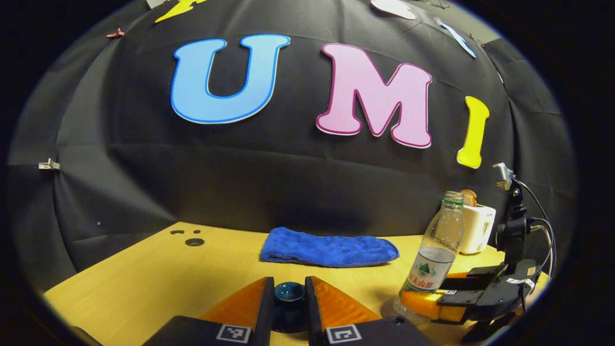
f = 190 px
**The wooden table at (154, 277) or the blue cloth at (328, 248), farther from camera? Reply in plain English.**
The blue cloth is the more distant one.

**Tell me the distance from the camera to the dark teal teacup lid at (289, 293). I need it in cm. Reply in plain English.**
Looks like 10.8 cm.

**Please compute the straight-line distance between the surface at (424, 206) and the dark teal teacup lid at (289, 293). I need it in cm. Reply in plain English.**
That's roughly 55.9 cm.

**distance from the surface at (154, 294) to the wooden table at (154, 277) (cm)? Reply in plain English.**
Close to 5.9 cm.

**Distance of the surface at (133, 205) from camera < 20 cm? Answer yes or no.**
no

**I want to know how far the surface at (133, 205) is from the blue cloth at (328, 248). I need it in cm. Reply in plain English.**
Approximately 64.1 cm.

**Quick check: how far is the surface at (325, 274) from the surface at (161, 254) (cm)? Reply in plain English.**
About 36.6 cm, straight-line.

**Distance of the surface at (165, 296) from the lens (cm)? Reply in plain English.**
Close to 16.5 cm.

